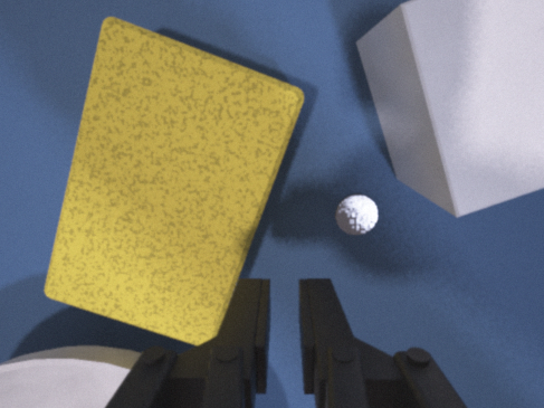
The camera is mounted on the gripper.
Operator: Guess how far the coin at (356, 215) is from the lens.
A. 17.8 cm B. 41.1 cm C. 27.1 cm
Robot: A
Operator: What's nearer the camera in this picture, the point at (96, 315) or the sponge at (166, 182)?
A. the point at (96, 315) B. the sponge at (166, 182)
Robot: B
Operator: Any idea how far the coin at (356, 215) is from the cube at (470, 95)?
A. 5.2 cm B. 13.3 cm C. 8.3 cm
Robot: C
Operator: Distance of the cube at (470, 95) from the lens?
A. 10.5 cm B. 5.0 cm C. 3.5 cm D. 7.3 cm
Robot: A
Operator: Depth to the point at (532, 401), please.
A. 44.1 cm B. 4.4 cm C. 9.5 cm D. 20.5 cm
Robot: D
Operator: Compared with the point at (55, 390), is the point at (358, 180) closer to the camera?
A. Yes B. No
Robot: A
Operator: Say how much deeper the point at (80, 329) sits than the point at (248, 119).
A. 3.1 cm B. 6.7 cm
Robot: B
